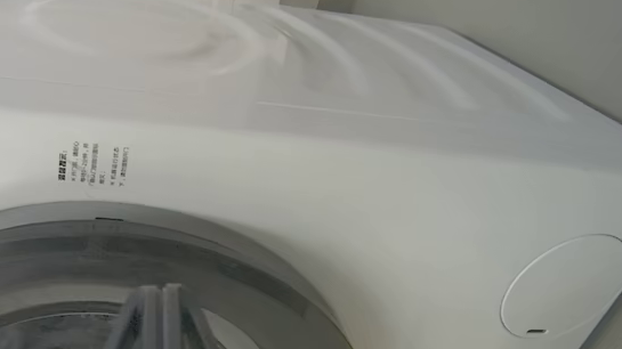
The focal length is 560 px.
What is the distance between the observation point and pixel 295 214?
0.38 metres

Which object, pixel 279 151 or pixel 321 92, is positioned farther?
pixel 321 92

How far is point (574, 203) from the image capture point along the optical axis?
1.450 ft

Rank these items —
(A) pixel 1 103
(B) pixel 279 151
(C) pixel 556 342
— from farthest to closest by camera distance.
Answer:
(C) pixel 556 342
(B) pixel 279 151
(A) pixel 1 103

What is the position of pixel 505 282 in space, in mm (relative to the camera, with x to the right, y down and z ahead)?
(141, 82, 469)

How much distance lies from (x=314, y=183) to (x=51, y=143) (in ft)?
0.56

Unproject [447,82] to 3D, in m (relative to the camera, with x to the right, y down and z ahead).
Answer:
(0.105, -0.072, 0.497)

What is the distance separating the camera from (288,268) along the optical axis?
377mm

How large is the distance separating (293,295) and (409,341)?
0.16 meters

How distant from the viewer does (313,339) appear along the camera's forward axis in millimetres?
385

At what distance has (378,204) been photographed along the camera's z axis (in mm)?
398

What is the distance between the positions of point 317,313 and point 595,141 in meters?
0.23

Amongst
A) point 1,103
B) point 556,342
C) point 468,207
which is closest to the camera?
point 1,103

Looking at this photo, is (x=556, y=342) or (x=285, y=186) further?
(x=556, y=342)

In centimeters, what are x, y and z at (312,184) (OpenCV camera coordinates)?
(0.0, 0.7, 37.5)

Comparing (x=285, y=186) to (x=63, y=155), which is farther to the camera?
(x=285, y=186)

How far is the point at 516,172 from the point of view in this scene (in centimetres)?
41.3

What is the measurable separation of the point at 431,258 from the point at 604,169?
12.2 cm

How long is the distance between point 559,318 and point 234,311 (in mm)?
284

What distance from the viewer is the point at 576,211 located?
0.45 metres

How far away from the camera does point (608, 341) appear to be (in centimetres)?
54.6

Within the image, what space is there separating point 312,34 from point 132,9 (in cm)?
16.6

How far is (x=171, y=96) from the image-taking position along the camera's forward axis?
0.35 metres
